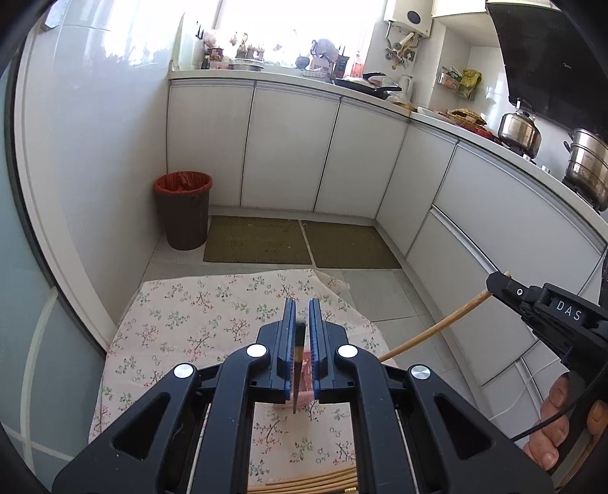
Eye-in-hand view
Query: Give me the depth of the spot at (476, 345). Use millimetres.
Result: ~637mm
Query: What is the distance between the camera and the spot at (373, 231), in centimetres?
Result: ~144.4cm
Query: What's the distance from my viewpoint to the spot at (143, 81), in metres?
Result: ~0.510m
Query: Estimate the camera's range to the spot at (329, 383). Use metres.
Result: ~0.068m
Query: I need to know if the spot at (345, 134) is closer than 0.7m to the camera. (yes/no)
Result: No
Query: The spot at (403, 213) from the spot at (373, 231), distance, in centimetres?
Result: ~31.6cm
